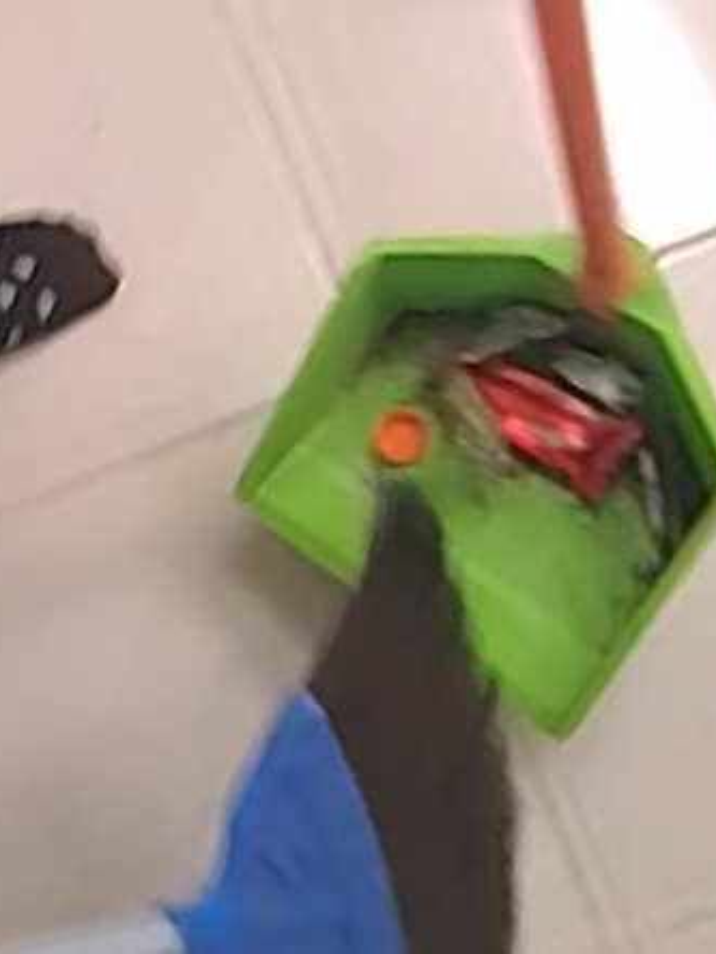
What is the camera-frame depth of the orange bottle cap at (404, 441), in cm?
97.2
